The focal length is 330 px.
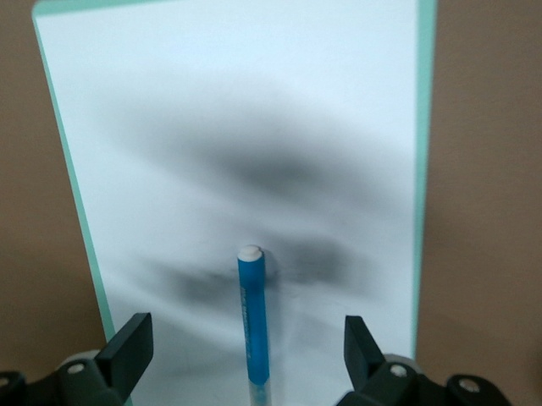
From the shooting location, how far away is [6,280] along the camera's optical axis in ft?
0.76

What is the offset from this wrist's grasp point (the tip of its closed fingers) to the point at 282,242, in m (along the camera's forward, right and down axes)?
(0.048, 0.017, -0.035)

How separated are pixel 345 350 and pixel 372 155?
4.33 inches

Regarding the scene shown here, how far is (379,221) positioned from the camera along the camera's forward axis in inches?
8.06

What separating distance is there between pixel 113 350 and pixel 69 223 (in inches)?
5.30

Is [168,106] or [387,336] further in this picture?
[387,336]

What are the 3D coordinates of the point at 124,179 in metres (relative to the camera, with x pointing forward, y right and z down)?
(0.207, -0.094, -0.016)

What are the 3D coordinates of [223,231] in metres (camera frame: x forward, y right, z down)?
(0.212, -0.032, 0.017)

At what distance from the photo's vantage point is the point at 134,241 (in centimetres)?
21.7

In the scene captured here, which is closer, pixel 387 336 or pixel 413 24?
pixel 413 24

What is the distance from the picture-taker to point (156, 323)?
0.23m

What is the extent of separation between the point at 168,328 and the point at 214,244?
0.248 ft

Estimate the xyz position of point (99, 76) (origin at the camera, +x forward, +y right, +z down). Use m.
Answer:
(0.191, -0.102, -0.076)

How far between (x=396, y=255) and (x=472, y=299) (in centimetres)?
6.3

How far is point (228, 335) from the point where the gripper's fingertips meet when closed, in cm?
7.9

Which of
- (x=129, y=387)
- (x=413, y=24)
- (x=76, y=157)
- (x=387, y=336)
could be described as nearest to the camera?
(x=129, y=387)

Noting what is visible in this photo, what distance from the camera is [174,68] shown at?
188 millimetres

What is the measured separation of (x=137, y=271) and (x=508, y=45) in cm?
26.2

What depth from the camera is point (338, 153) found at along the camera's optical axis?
19.5cm

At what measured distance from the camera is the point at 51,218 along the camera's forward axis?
0.716 ft

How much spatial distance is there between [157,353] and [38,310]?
0.09 m

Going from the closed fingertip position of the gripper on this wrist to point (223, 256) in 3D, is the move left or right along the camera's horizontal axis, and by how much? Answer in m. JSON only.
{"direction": "left", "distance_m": 0.022}

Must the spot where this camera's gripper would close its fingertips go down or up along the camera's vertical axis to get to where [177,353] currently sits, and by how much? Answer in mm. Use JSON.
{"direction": "down", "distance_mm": 49}

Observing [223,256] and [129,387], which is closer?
[129,387]

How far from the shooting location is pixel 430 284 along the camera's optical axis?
21.6cm

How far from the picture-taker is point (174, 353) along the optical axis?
239mm

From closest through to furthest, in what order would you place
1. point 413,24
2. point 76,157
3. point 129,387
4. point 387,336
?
point 129,387, point 413,24, point 76,157, point 387,336
